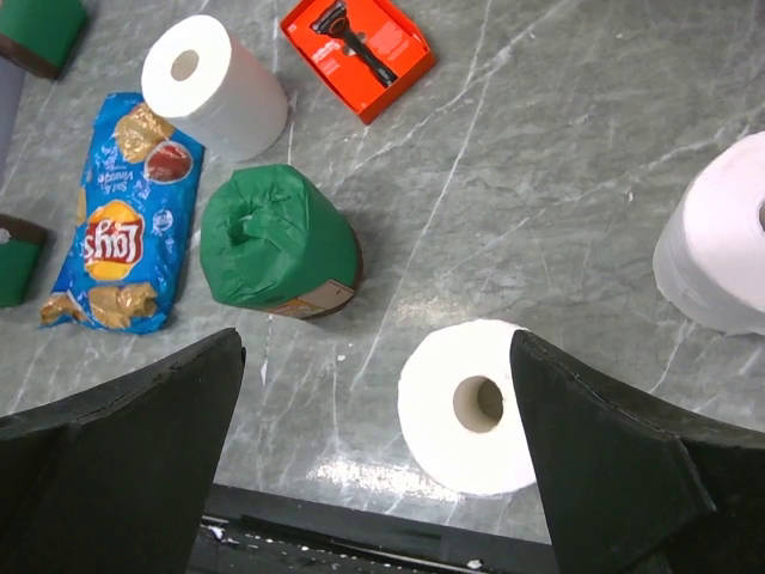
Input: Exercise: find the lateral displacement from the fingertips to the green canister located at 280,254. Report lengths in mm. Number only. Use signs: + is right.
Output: -81
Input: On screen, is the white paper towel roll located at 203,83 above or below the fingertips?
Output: above
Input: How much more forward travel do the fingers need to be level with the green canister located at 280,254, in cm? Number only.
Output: 16.6
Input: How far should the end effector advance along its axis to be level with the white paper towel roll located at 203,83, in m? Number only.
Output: 0.346
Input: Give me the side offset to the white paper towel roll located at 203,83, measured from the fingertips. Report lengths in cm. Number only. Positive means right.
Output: -17.5
